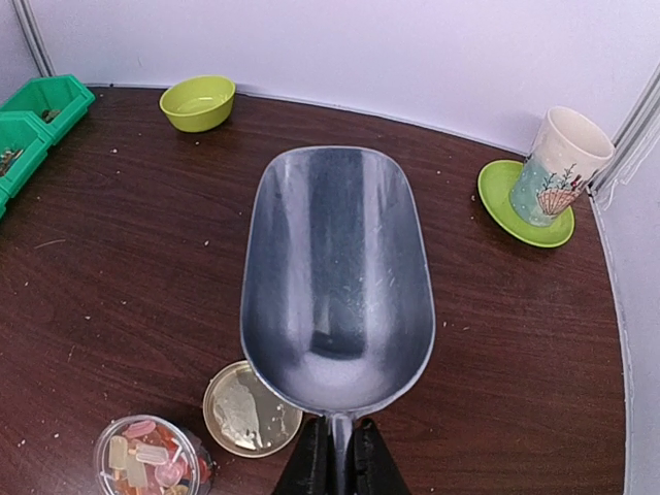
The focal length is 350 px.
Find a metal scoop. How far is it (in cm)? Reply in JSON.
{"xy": [337, 317], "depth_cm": 13.0}
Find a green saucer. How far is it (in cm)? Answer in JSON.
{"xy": [498, 177], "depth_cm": 44.5}
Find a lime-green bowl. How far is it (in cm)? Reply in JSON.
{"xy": [198, 103], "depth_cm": 49.2}
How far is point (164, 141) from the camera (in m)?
0.461
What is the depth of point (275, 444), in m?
0.257
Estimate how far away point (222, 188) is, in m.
0.414
